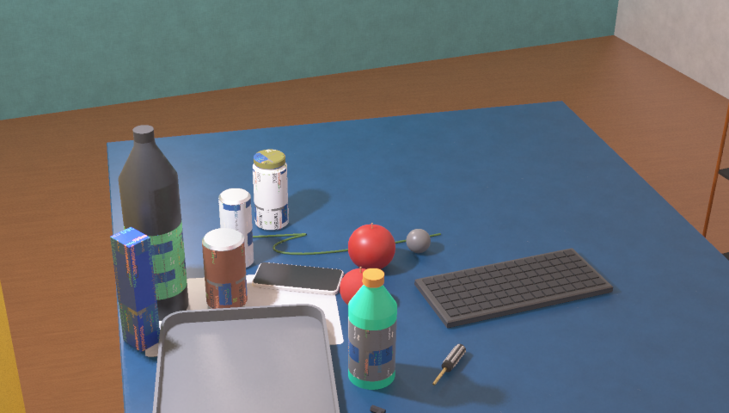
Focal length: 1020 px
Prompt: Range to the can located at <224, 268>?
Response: The can located at <224, 268> is at a depth of 1.59 m.

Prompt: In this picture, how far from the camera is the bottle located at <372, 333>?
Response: As far as I can tell, the bottle located at <372, 333> is 1.42 m from the camera.

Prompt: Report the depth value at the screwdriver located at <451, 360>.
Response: The depth of the screwdriver located at <451, 360> is 1.50 m.

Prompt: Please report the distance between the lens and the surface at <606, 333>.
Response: The surface at <606, 333> is at a depth of 1.59 m.

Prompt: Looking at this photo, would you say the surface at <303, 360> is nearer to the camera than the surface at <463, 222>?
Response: yes

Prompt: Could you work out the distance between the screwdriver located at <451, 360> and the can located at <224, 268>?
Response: The straight-line distance between the screwdriver located at <451, 360> and the can located at <224, 268> is 0.38 m.

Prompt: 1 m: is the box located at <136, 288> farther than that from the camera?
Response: yes

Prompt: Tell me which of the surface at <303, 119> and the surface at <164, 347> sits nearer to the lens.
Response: Of the surface at <303, 119> and the surface at <164, 347>, the camera is closer to the surface at <164, 347>.

